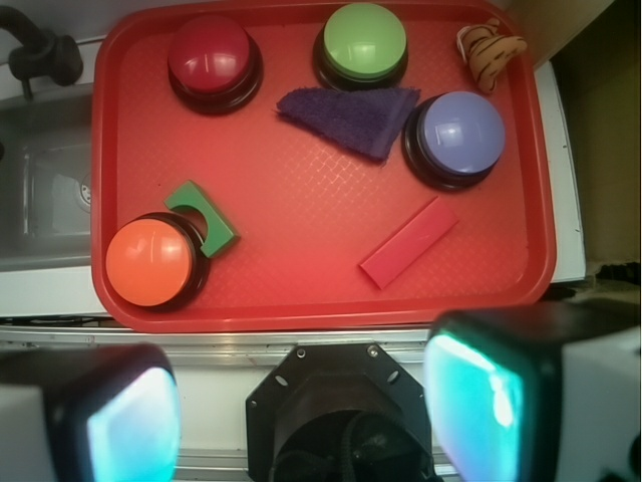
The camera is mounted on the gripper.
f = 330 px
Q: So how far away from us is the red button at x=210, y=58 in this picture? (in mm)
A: 277mm
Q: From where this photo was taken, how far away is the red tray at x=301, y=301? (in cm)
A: 29.8cm
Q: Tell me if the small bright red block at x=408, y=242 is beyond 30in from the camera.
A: nope
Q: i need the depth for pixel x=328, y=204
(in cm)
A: 30.4cm
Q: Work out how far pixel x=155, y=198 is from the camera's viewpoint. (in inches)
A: 12.0in
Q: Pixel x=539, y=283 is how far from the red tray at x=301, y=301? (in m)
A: 0.215m
